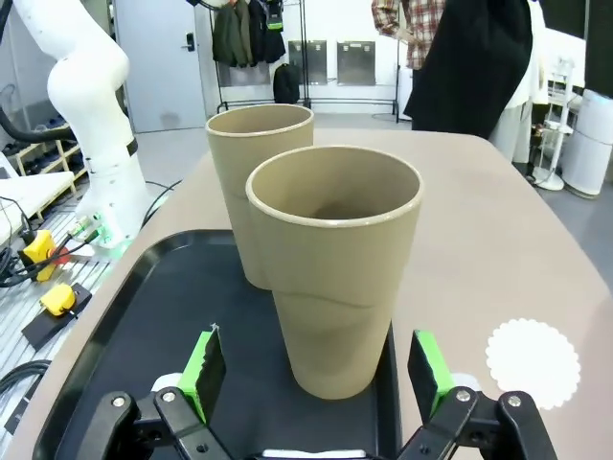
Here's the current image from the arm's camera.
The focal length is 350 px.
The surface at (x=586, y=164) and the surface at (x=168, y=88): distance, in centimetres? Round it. ~427 centimetres
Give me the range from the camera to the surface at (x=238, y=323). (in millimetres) ~299 millimetres
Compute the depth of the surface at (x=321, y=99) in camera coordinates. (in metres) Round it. ~3.86 metres
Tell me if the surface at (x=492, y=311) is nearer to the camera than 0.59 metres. Yes
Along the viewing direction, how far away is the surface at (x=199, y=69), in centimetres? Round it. ~345 centimetres
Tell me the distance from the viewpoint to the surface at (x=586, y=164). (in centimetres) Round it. ~204 centimetres
